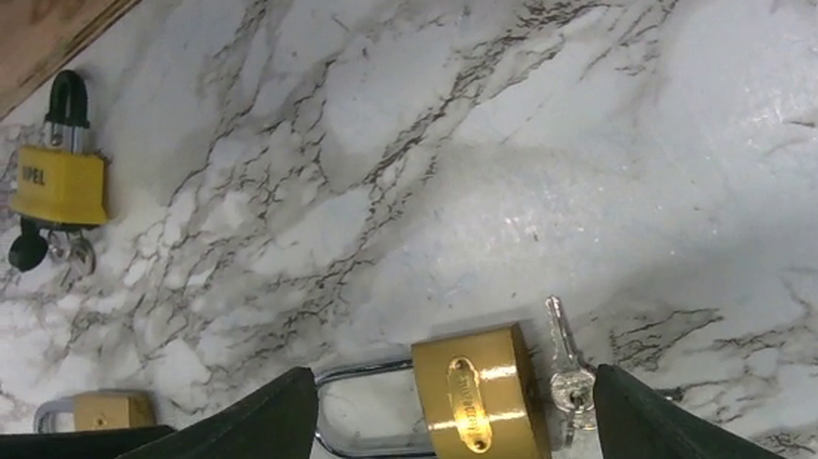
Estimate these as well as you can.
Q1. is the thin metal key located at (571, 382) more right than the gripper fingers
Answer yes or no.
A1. Yes

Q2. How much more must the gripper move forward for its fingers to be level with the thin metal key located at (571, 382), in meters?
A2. 0.039

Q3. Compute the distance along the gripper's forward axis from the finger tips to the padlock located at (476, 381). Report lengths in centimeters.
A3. 3.9

